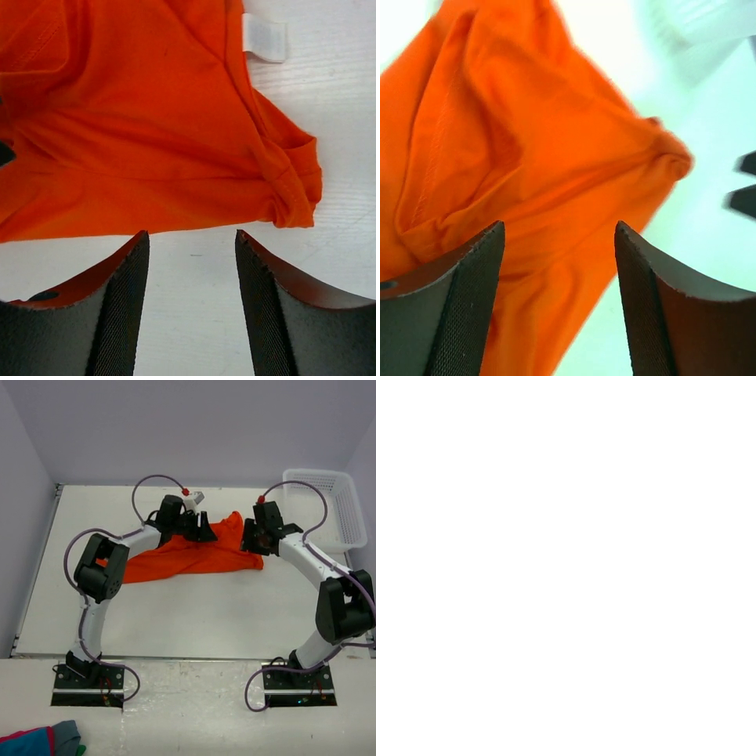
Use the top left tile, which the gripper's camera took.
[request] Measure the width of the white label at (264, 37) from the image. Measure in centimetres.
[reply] 3
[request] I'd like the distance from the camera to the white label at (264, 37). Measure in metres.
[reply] 0.21
